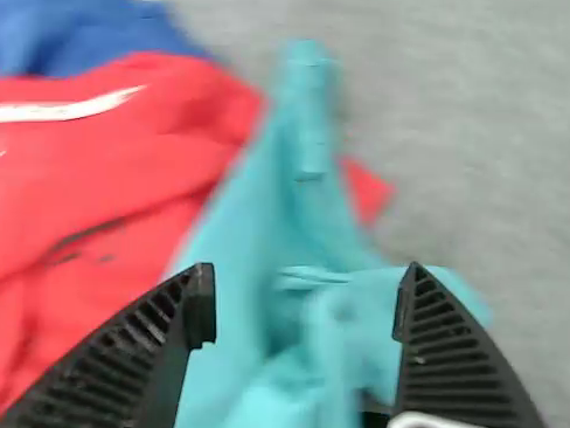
[INFO] estimated depth of the blue shirt at (28, 18): 348 millimetres
[INFO] estimated depth of the spot at (4, 85): 306 millimetres
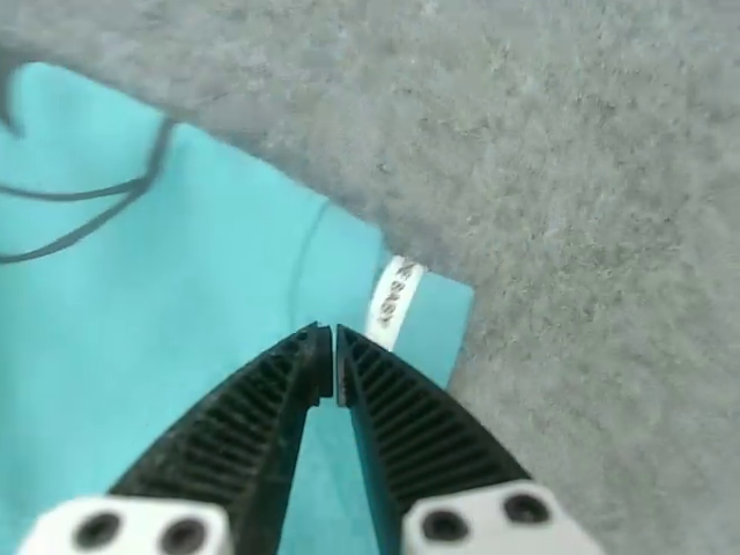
[INFO] estimated depth of the spot at (164, 402): 163 millimetres
[INFO] estimated depth of the spot at (17, 83): 144 millimetres
